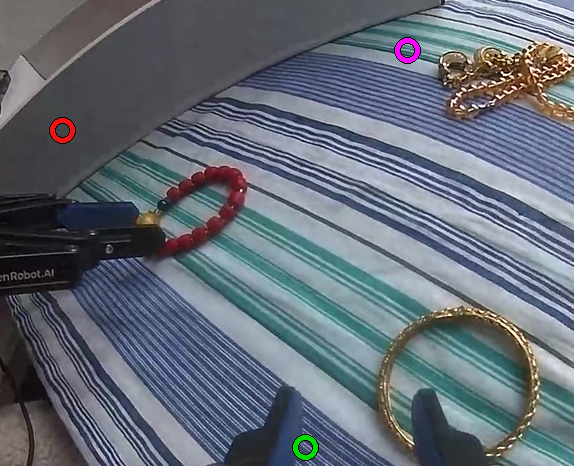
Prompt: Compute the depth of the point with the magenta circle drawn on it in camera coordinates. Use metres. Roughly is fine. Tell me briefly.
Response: About 0.27 m from the camera.

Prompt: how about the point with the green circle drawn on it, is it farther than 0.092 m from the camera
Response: yes

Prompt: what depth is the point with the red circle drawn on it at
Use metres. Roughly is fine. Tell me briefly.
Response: About 0.29 m from the camera.

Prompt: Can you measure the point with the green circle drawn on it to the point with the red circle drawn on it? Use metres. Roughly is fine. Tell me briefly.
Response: About 0.30 m.

